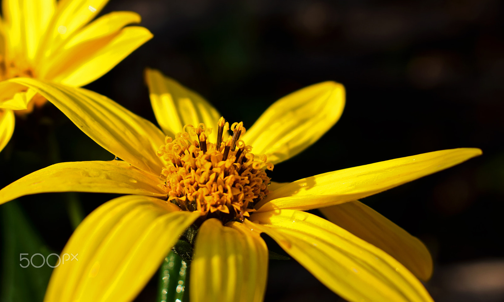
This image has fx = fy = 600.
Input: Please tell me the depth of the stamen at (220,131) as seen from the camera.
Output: 9.2 cm
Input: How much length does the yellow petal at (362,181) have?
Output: 3.0 cm
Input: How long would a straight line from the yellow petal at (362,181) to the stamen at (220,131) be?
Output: 2.4 cm
